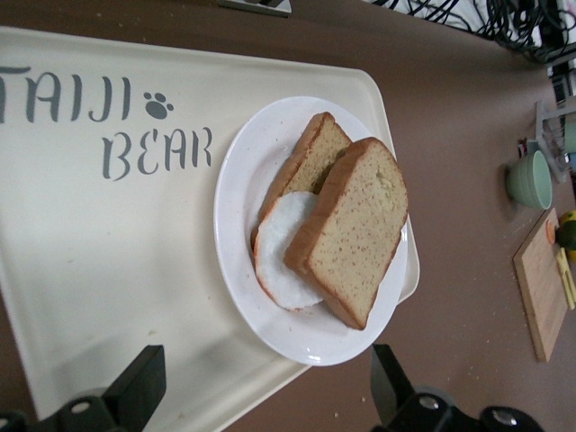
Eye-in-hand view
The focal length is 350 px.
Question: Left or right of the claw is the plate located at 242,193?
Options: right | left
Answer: left

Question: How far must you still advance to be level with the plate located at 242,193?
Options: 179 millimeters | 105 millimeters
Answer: 105 millimeters

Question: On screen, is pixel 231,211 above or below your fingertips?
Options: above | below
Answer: above

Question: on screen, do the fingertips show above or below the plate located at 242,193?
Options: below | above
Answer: below

